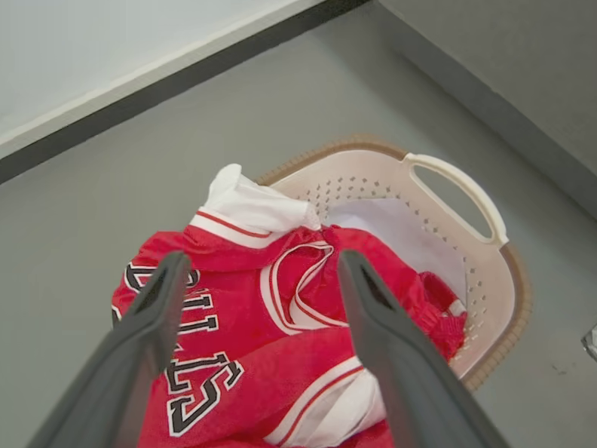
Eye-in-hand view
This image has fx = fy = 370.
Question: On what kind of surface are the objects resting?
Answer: The objects are resting on a plain grey floor.

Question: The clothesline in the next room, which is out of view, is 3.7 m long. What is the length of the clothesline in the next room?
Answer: 3.7 m

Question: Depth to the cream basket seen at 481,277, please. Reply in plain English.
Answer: The depth of the cream basket seen at 481,277 is 35.5 centimeters.

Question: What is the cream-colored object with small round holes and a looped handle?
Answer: A laundry basket

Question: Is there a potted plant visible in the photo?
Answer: No, there is no potted plant visible in the photo.

